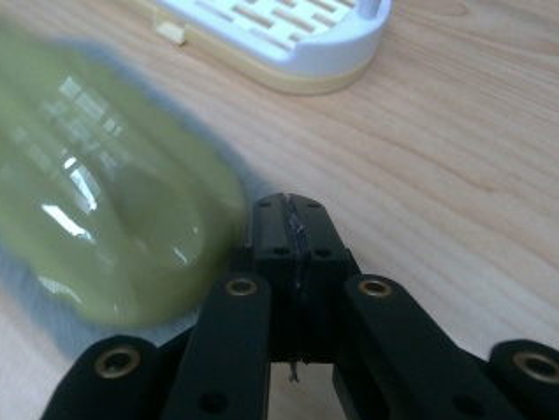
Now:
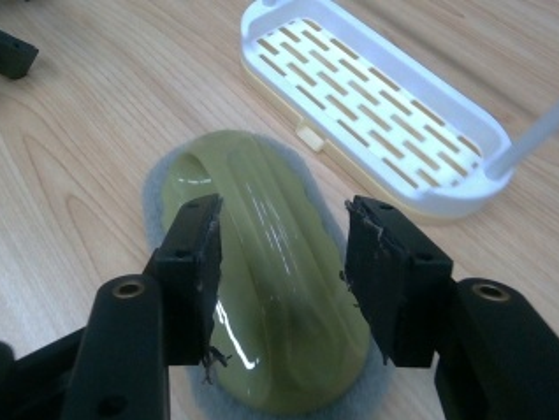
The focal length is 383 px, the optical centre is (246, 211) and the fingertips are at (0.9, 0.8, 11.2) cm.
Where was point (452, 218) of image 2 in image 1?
[339, 79]
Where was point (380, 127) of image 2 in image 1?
[245, 1]
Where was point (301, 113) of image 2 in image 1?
[154, 3]
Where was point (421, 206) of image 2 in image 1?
[297, 68]
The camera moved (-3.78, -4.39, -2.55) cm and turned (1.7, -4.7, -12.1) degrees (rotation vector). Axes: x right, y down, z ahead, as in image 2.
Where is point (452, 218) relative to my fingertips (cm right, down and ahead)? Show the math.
Match in image 1: (339, 79)
Lens distortion: small
Corrected for the turn = (339, 79) rotated by (-1.7, 4.7, 12.1) degrees = (397, 114)
Shift in y = 114 - 218 = -104 px
Pixels from centre = 114 - 211 = -97 px
Depth = (focal length * move down - pixels from centre * move ahead) / shift = (383 * (-4.39) - (-97) * (-2.55)) / (-104) = (-1681.37 - 247.35) / (-104) = -1928.72 / (-104) = 18.5 cm
Right of the camera = (x - centre x) * depth / focal length = (452 - 246) * 18.5 / 383 = 10.0 cm
Down from the camera = (y - centre y) * depth / focal length = (218 - 211) * 18.5 / 383 = 0.3 cm
From the fingertips = (right, down, depth) - fingertips = (10.0, 0.3, 18.5) - (0.9, 0.8, 11.2) = (9.1, -0.5, 7.3) cm
Between the fingers? no
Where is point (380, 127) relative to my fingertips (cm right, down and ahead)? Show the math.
Match in image 1: (245, 1)
Lens distortion: small
Corrected for the turn = (245, 1) rotated by (-1.7, 4.7, 12.1) degrees = (319, 22)
Shift in y = 22 - 127 = -105 px
Pixels from centre = 22 - 211 = -189 px
Depth = (focal length * move down - pixels from centre * move ahead) / shift = (383 * (-4.39) - (-189) * (-2.55)) / (-105) = (-1681.37 - 481.95) / (-105) = -2163.32 / (-105) = 20.6 cm
Right of the camera = (x - centre x) * depth / focal length = (380 - 246) * 20.6 / 383 = 7.2 cm
Down from the camera = (y - centre y) * depth / focal length = (127 - 211) * 20.6 / 383 = -4.5 cm
From the fingertips = (right, down, depth) - fingertips = (7.2, -4.5, 20.6) - (0.9, 0.8, 11.2) = (6.3, -5.3, 9.4) cm
Between the fingers? no
